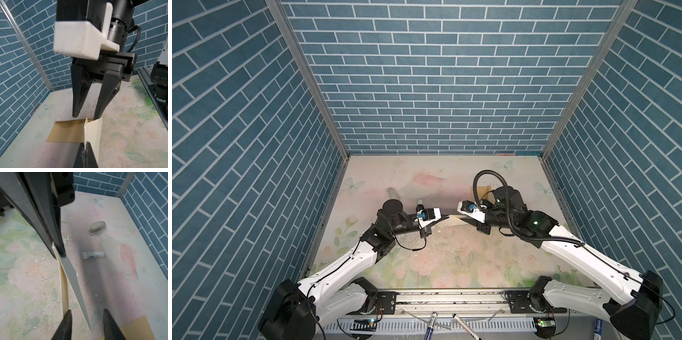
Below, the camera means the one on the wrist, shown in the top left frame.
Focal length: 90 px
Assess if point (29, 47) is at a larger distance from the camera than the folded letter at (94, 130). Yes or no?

yes

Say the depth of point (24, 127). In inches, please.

21.9

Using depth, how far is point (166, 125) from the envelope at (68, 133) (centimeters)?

38.0

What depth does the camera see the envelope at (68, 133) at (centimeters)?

41.8

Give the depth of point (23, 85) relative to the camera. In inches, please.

25.9

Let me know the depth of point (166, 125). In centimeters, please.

31.3

